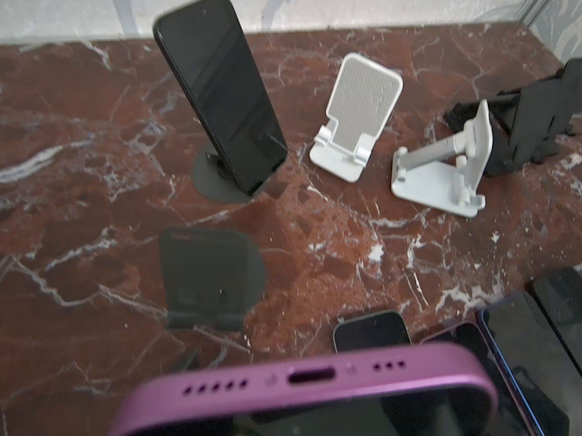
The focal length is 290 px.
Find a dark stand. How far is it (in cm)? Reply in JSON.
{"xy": [534, 110], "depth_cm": 35.2}
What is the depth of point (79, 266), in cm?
25.8
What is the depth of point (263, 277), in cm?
28.2
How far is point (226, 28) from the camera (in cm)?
23.6
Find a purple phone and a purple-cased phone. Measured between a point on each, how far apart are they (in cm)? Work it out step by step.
Purple phone: pixel (166, 429), depth: about 4.8 cm
Purple-cased phone: pixel (219, 392), depth: about 5.2 cm
Offset across the image: about 0.8 cm
Depth offset = 5.2 - 4.8 = 0.4 cm
Total distance = sqrt(offset across the image^2 + depth offset^2) = sqrt(0.8^2 + 0.4^2) = 0.9 cm
